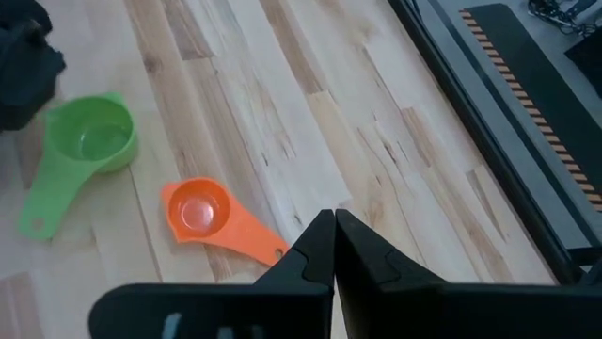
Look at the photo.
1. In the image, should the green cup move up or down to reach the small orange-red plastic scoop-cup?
Down.
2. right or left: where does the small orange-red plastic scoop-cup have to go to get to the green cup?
Left.
